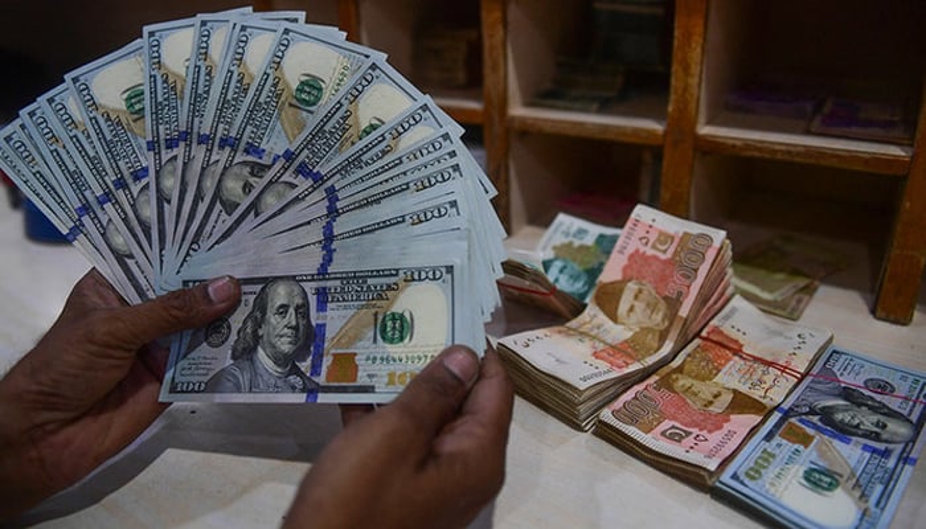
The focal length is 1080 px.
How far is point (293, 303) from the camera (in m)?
0.573
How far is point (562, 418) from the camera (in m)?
0.607
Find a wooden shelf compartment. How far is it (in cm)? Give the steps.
Pixel: (799, 209)
Opposite edges: (693, 180), (889, 230)
Apparent span = sqrt((889 - 693)^2 + (230 - 180)^2) = 202 px
Real span: about 15.7 cm
Distance = focal length * real span / apparent span = 1080 * 15.7 / 202 = 83.9 cm
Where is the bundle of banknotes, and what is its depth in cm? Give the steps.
Pixel: (626, 316)
Opposite edges: (531, 401), (718, 229)
Apparent span = sqrt((718 - 531)^2 + (401 - 229)^2) = 254 px
Real span: about 15.3 cm
Distance = focal length * real span / apparent span = 1080 * 15.3 / 254 = 65.1 cm
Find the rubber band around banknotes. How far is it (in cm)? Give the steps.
Pixel: (758, 359)
Opposite edges: (701, 336), (803, 376)
Apparent span = sqrt((803 - 701)^2 + (376 - 336)^2) = 110 px
Real span: about 6.3 cm
Distance = focal length * real span / apparent span = 1080 * 6.3 / 110 = 61.9 cm
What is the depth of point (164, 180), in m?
0.597
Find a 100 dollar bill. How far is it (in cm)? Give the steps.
Pixel: (323, 337)
Opposite edges: (167, 372), (461, 306)
Apparent span = sqrt((461 - 167)^2 + (372 - 306)^2) = 301 px
Real span: about 15.8 cm
Distance = focal length * real span / apparent span = 1080 * 15.8 / 301 = 56.7 cm
